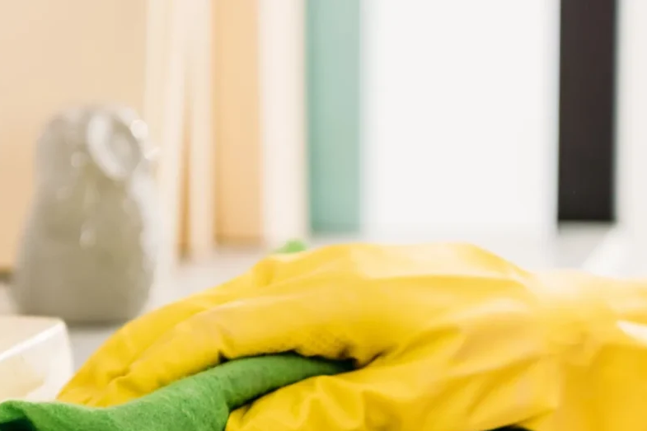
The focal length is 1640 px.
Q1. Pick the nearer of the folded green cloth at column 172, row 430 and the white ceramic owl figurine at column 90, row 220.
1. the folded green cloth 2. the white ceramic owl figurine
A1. 1

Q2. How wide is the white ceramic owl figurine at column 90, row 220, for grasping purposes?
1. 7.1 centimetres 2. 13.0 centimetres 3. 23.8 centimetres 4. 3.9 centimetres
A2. 1

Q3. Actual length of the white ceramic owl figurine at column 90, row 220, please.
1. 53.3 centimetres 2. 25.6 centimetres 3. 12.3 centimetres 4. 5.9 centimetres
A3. 3

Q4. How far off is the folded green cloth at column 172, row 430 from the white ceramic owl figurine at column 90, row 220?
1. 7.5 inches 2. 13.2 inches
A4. 2

